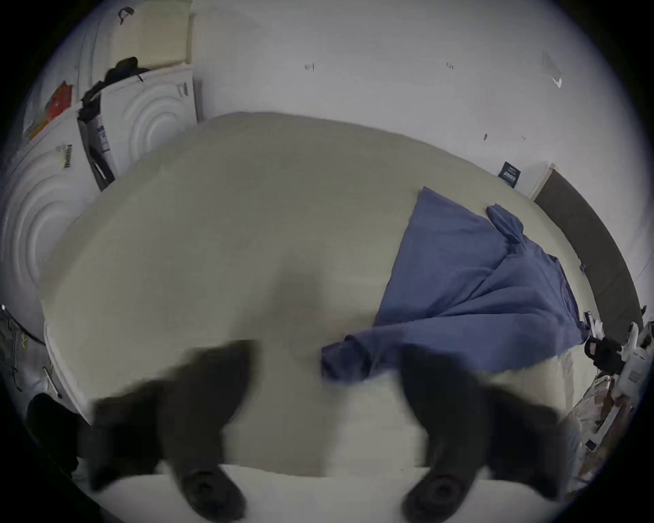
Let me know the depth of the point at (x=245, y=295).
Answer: About 0.175 m from the camera.
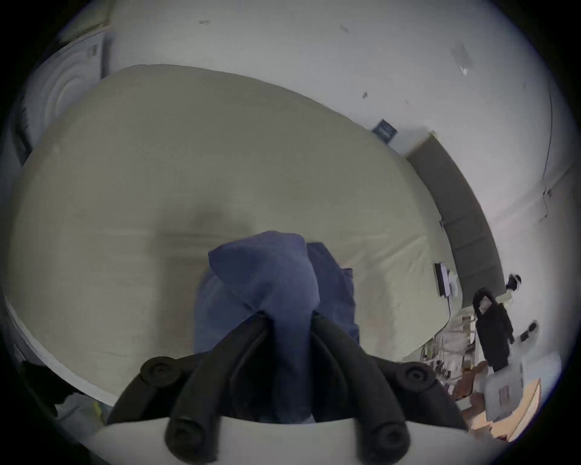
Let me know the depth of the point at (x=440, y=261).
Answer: About 0.593 m from the camera.
